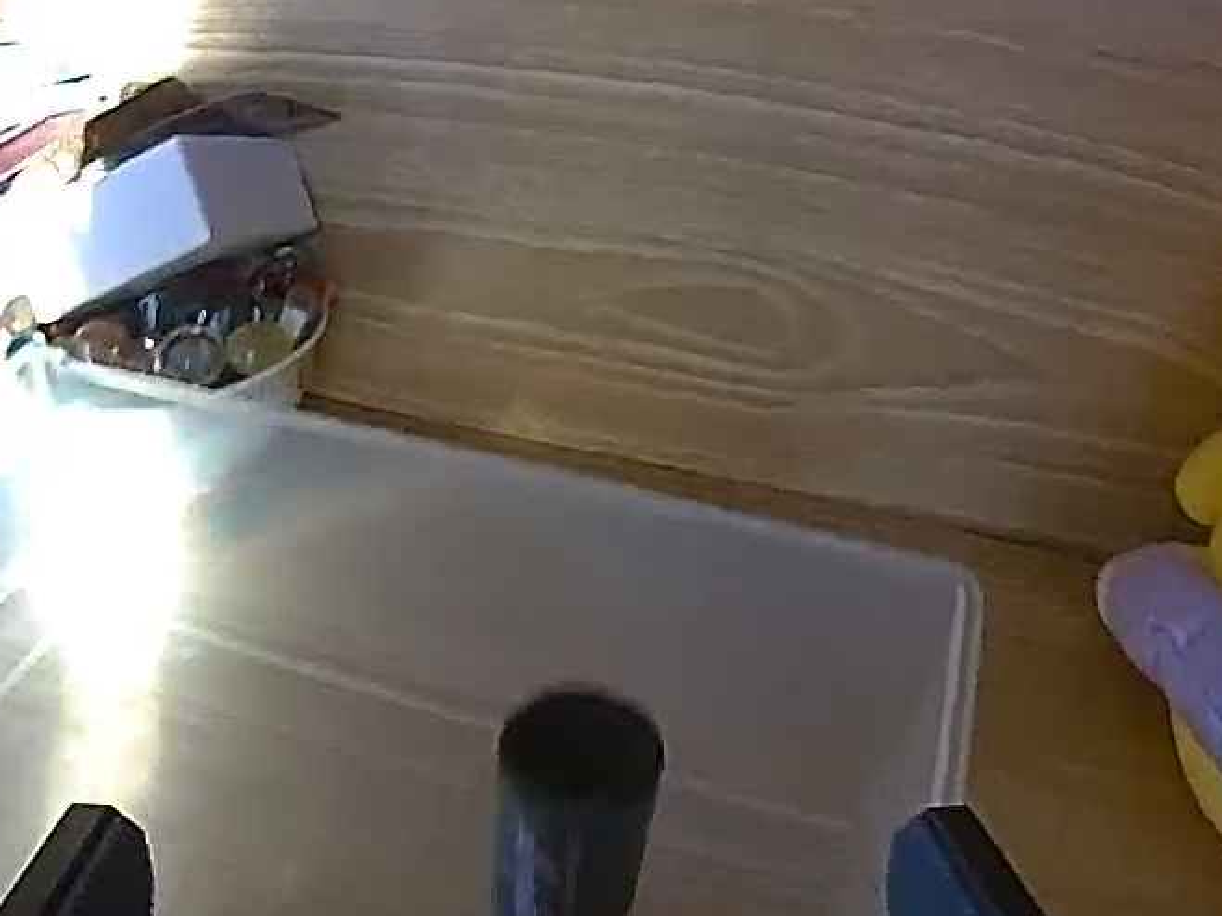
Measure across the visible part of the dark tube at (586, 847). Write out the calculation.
Real size ~ 2.4 cm
Edges: (494, 843), (646, 851)
Apparent size = sqrt((646 - 494)**2 + (851 - 843)**2) = 152 px
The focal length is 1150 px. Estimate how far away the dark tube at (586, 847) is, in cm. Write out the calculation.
Depth = focal length * real size / apparent size = 1150 * 2.4 / 152 = 18.2 cm
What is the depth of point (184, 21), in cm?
35.4
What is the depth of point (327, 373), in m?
0.41
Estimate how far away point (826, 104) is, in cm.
30.8
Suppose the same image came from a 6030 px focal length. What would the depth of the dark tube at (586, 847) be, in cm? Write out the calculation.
Depth = focal length * real size / apparent size = 6030 * 2.4 / 152 = 95.2 cm
